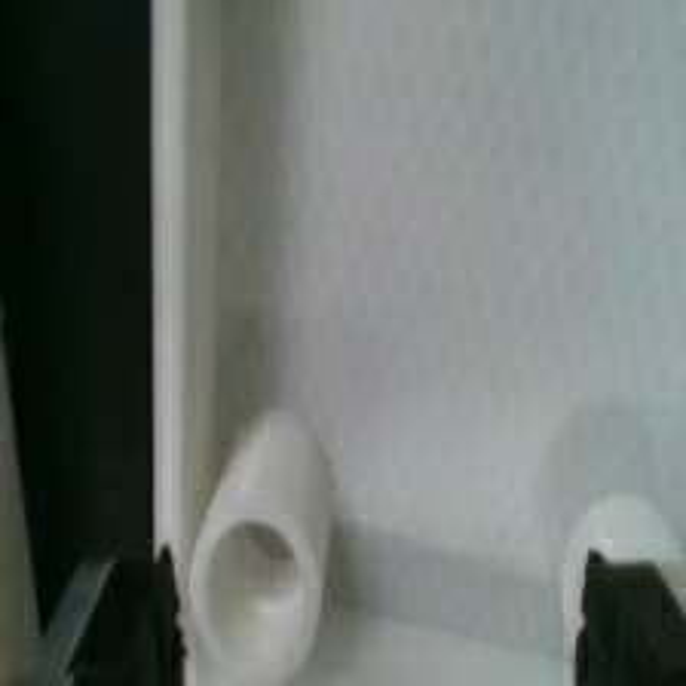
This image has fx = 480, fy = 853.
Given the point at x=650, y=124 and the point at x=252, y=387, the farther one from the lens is the point at x=252, y=387.
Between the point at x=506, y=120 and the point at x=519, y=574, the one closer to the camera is the point at x=506, y=120.
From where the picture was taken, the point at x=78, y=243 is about 14 cm away.
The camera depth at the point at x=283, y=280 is 13 cm.
